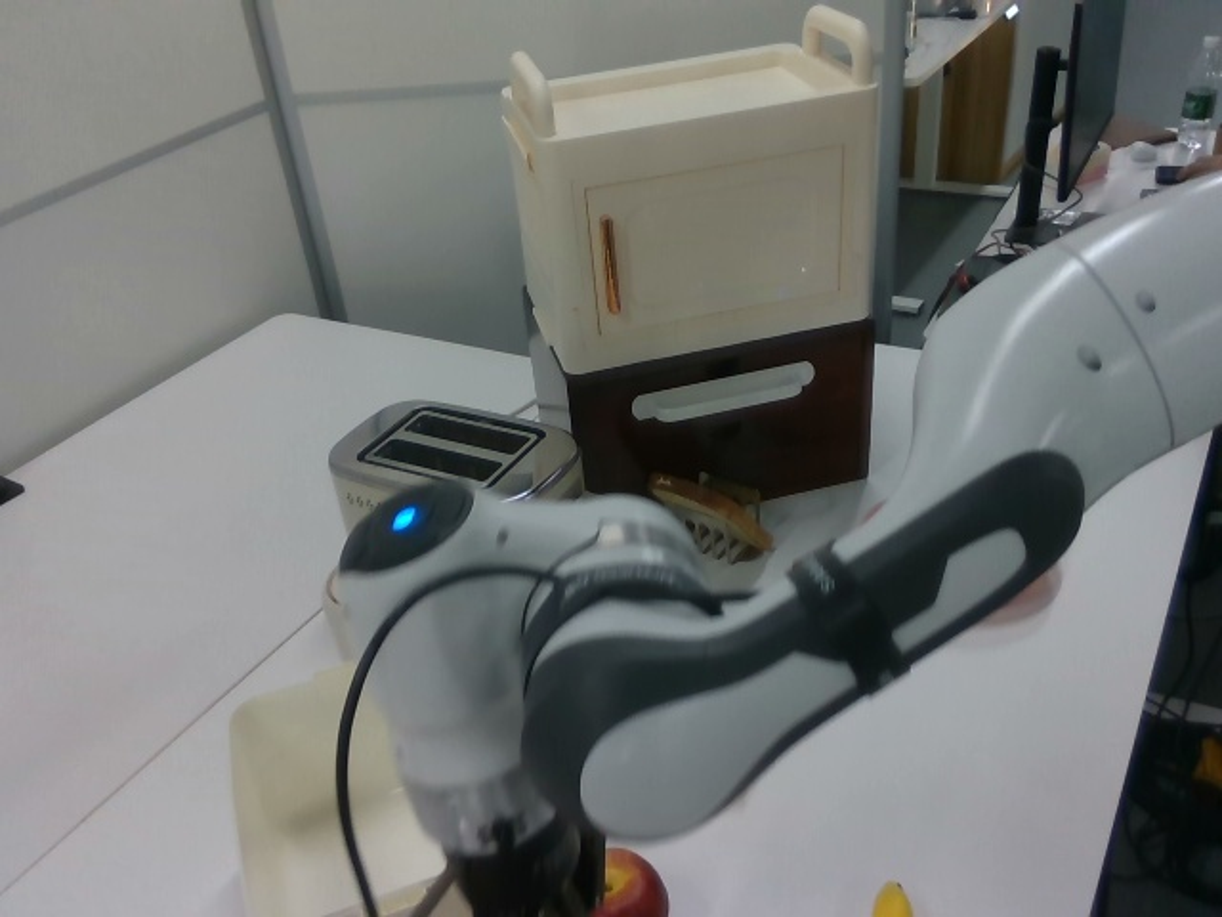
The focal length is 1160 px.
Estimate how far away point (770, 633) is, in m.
0.47
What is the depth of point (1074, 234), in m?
0.53
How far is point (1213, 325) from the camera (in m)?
0.48
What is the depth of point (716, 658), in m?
0.47
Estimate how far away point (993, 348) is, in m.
0.50
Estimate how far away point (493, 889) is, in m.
0.62
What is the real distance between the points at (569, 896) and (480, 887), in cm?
7.9
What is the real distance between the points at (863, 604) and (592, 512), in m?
0.15
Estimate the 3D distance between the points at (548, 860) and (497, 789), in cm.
7.1
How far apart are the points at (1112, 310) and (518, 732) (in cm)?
33.7
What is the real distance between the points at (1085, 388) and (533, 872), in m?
0.37
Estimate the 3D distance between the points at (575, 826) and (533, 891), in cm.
4.2
